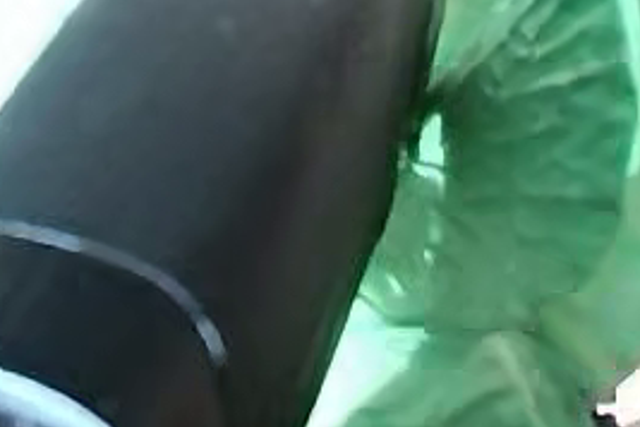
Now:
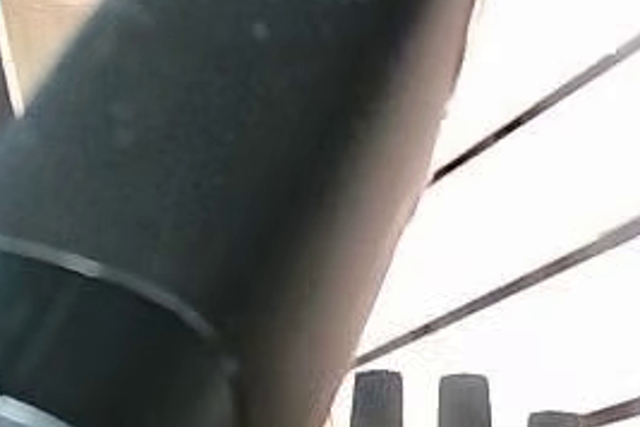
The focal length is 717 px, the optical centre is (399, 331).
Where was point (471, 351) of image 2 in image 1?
hidden
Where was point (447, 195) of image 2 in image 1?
hidden
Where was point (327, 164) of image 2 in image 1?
on the gripper
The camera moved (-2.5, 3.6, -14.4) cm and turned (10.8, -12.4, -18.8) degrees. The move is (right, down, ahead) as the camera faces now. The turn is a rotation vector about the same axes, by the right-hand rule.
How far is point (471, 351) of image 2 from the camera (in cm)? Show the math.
In image 1: hidden, so can't triangulate
Depth by eye ≈ 36.9 cm
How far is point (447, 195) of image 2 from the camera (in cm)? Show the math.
In image 1: hidden, so can't triangulate
Depth by eye ≈ 37.4 cm
